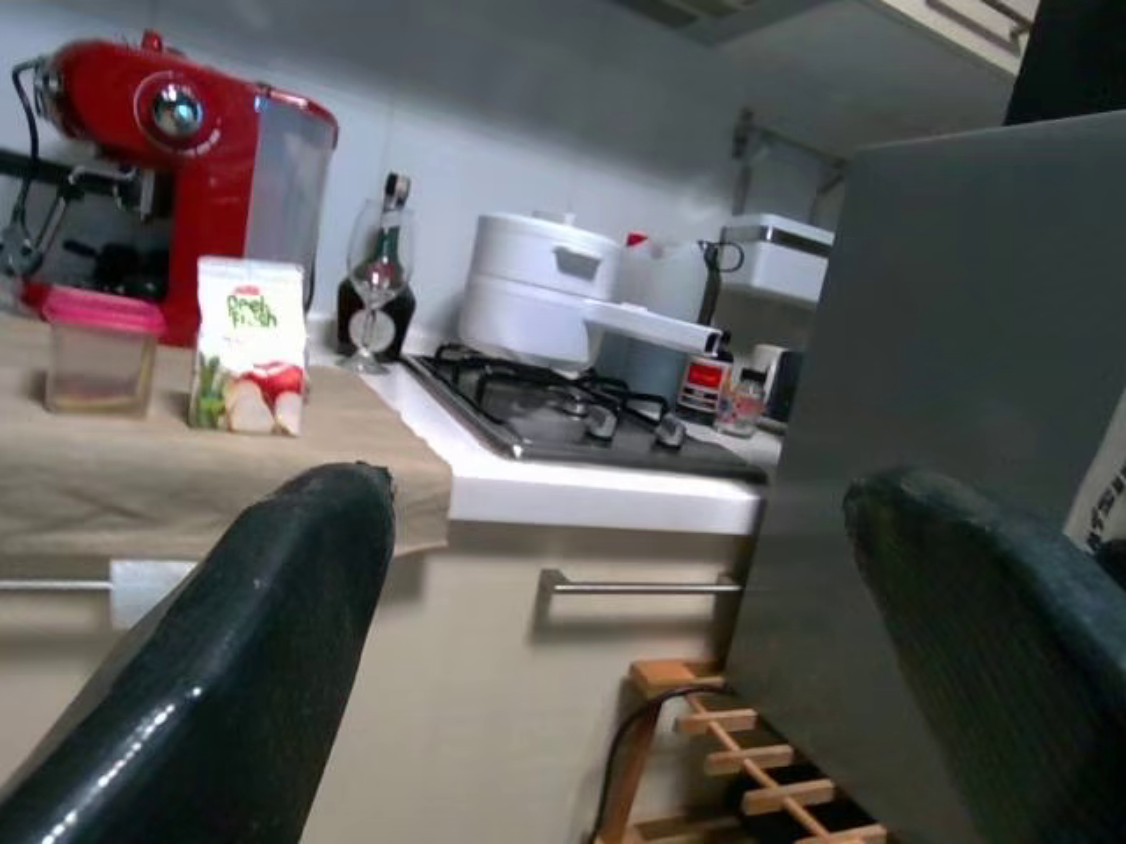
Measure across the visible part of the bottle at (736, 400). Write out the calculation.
True size ≈ 6.1 cm
Endpoints: (721, 395), (763, 409)
Size in the image = √((763 − 721)² + (409 − 395)²) = 44 px
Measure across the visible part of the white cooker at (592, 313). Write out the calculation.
True size ≈ 15.9 cm
Endpoints: (582, 368), (606, 238)
Size in the image = √((606 − 582)² + (368 − 238)²) = 132 px
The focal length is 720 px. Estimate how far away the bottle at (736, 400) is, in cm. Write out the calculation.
Depth = focal length × true size ÷ size in the image = 720 × 6.1 ÷ 44 = 99.8 cm
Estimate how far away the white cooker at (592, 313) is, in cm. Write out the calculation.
Depth = focal length × true size ÷ size in the image = 720 × 15.9 ÷ 132 = 86.7 cm
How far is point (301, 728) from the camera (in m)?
0.07
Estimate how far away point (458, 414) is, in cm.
71.4
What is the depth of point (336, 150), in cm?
93.7
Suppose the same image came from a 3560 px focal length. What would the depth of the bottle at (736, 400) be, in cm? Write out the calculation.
Depth = focal length × true size ÷ size in the image = 3560 × 6.1 ÷ 44 = 493.5 cm
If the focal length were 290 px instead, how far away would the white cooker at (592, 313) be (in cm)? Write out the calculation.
Depth = focal length × true size ÷ size in the image = 290 × 15.9 ÷ 132 = 34.9 cm
